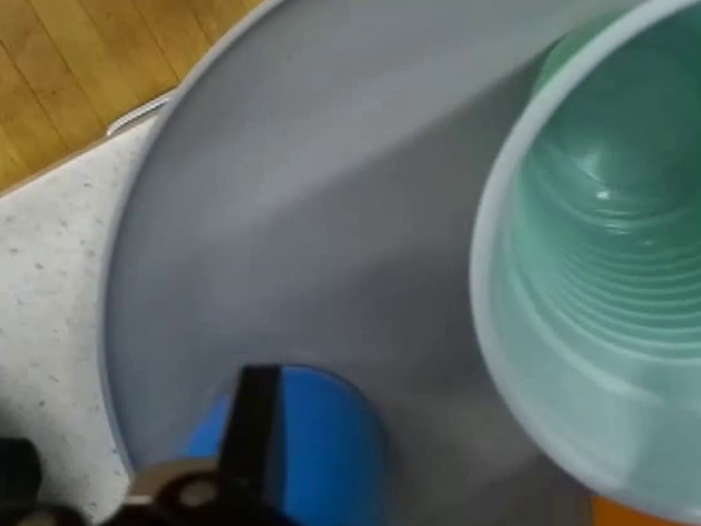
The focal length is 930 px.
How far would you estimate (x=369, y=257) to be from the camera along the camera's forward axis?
274mm

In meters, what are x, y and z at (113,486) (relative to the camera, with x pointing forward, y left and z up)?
(0.315, 0.081, -0.076)

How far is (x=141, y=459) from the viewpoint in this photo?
301 mm

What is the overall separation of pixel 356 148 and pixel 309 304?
5.0 centimetres

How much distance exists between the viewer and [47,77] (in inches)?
46.73

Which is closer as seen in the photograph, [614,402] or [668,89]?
[614,402]

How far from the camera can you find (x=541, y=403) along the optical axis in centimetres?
15.5

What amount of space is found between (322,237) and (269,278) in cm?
2.1

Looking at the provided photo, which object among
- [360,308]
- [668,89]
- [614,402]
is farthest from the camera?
[360,308]

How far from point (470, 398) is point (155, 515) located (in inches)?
7.29

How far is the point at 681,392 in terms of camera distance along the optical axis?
187 mm

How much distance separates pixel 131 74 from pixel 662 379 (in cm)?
106.9

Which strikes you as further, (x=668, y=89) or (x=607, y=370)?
(x=668, y=89)

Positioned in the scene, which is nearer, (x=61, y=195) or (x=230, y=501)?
(x=230, y=501)

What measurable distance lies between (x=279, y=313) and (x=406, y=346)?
0.131 ft

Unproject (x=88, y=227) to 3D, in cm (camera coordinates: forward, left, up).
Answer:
(28.8, 8.1, 1.1)

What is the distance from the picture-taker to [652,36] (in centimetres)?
24.0

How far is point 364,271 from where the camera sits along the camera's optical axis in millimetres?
276

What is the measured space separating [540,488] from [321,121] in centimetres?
13.6

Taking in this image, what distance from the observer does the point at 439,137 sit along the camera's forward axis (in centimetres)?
26.0

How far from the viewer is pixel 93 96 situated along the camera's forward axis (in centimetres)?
118.8

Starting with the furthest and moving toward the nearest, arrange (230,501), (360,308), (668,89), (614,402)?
(360,308), (668,89), (614,402), (230,501)

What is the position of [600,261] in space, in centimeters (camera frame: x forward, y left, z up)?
(24.3, -6.5, 0.0)
